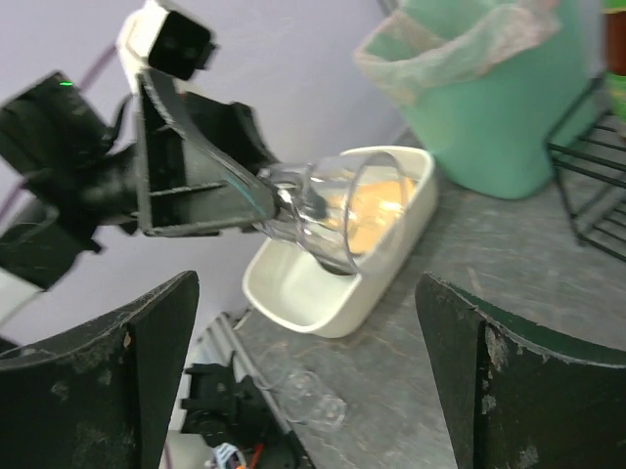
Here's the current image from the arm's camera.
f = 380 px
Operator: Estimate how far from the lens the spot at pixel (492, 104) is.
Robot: about 42.5 centimetres
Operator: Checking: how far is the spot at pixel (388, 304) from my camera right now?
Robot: about 57.2 centimetres
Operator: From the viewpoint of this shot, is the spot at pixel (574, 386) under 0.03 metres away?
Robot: no
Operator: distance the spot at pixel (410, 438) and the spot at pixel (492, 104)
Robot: about 39.1 centimetres
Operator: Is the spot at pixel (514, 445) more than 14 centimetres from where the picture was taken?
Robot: no
